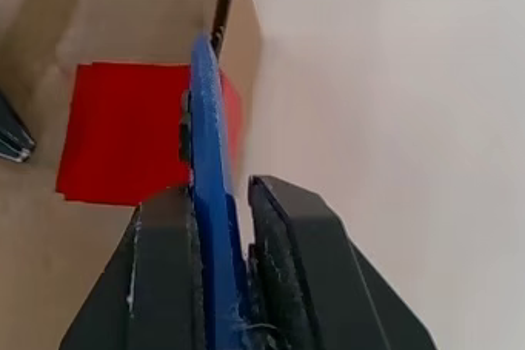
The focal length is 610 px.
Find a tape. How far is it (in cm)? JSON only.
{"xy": [113, 156], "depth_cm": 19.3}
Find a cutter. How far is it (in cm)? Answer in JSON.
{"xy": [207, 127], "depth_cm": 10.1}
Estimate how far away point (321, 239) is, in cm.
7.3
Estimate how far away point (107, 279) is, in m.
0.07
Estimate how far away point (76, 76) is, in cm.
20.6
